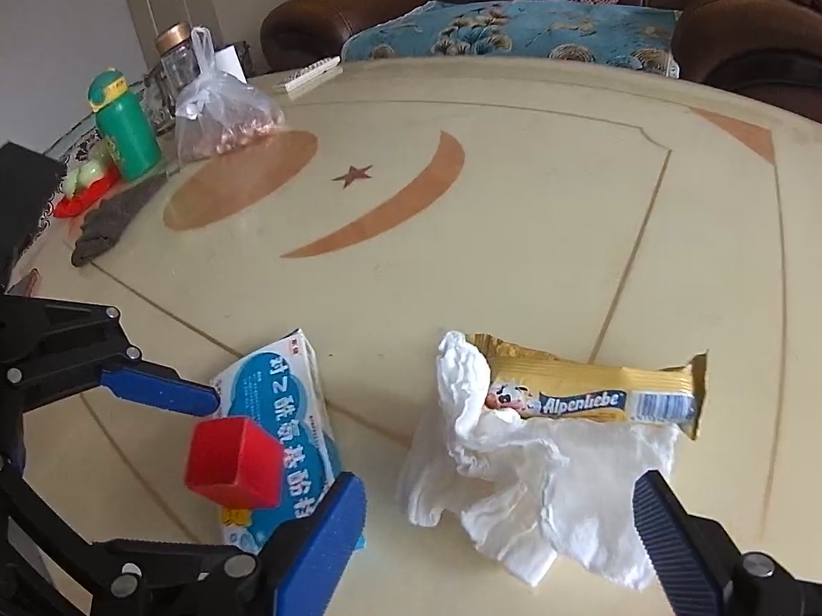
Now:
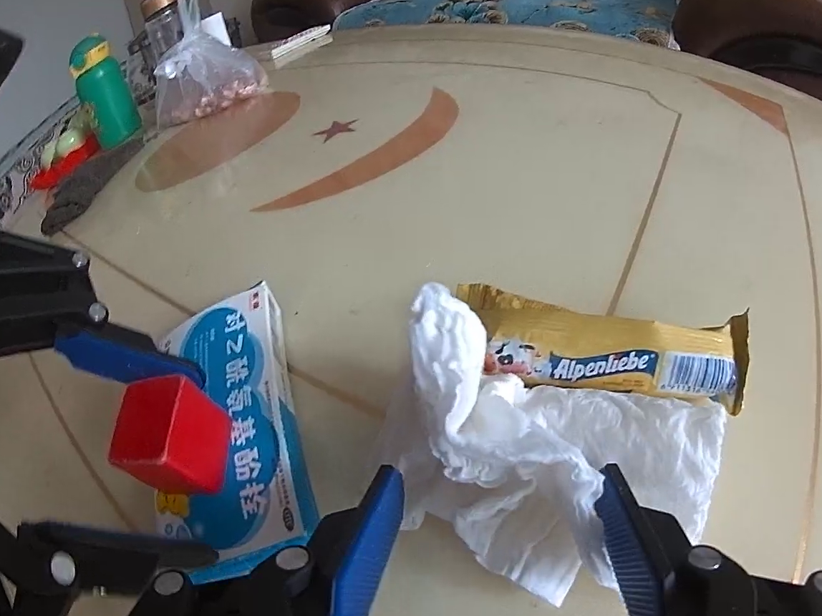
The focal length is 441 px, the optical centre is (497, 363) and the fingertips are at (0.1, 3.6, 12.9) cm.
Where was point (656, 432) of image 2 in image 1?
[624, 453]
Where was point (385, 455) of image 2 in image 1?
[412, 472]
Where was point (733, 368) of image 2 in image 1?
[691, 402]
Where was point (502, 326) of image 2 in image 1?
[501, 372]
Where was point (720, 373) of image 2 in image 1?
[679, 407]
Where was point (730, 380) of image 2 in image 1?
[688, 412]
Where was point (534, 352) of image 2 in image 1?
[527, 392]
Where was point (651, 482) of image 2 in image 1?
[618, 492]
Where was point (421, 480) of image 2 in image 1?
[440, 486]
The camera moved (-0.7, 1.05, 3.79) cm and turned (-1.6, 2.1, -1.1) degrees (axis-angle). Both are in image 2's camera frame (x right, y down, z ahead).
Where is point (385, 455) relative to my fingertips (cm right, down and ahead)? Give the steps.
Match in image 1: (412, 472)
Lens distortion: small
With the camera's turn undone = (412, 472) rotated by (1.6, -2.1, 1.1) degrees = (394, 458)
Shift in x = 394 - 385 = 9 px, too small to triangulate
Estimated depth: about 13.2 cm
Right of the camera: about -3.5 cm
Down from the camera: about 2.8 cm
From the fingertips = (right, down, depth) - fingertips = (-3.5, 2.8, 13.2) - (0.1, 3.6, 12.9) = (-3.6, -0.8, 0.3) cm
If I closed now, would that point be between the fingertips? maybe
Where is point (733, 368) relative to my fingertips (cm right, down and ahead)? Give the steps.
Match in image 1: (691, 402)
Lens distortion: too large to triangulate
Estimated depth: about 13.6 cm
Right of the camera: about 8.1 cm
Down from the camera: about 0.2 cm
From the fingertips = (right, down, depth) - fingertips = (8.1, 0.2, 13.6) - (0.1, 3.6, 12.9) = (8.0, -3.4, 0.7) cm
If I closed now, would that point be between the fingertips? no
